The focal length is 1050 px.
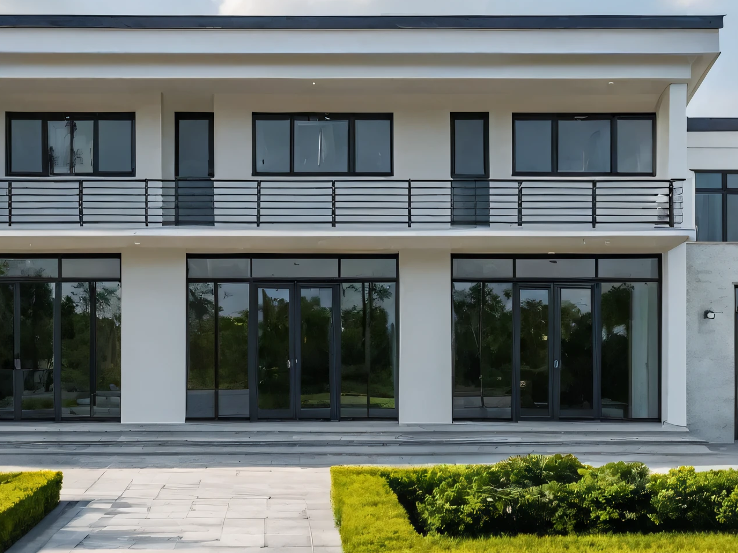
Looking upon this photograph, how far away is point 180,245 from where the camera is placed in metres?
18.5

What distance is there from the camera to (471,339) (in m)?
18.5

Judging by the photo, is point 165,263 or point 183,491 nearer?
point 183,491

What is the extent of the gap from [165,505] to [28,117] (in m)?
9.87

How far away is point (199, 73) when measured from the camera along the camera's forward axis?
17876 mm

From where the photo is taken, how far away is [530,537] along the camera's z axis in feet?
30.1

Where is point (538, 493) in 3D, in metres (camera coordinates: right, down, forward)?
(1.56, 1.98, 9.63)

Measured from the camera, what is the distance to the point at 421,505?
33.8 ft

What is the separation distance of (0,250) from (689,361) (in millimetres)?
12306

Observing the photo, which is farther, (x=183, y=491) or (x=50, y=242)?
(x=50, y=242)

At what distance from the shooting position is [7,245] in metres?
18.6

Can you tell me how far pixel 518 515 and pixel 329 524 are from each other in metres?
2.78

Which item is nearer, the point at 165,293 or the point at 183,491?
the point at 183,491

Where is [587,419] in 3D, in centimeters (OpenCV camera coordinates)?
(385, 250, 1833)

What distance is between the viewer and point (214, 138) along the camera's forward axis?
1915 centimetres

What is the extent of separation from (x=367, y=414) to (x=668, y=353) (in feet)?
17.5

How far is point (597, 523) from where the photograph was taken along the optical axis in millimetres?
9525

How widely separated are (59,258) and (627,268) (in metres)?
10.1

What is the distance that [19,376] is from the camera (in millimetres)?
19076

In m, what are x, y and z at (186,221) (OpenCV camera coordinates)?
(-3.29, -1.03, 19.22)

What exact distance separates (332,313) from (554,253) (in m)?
4.08
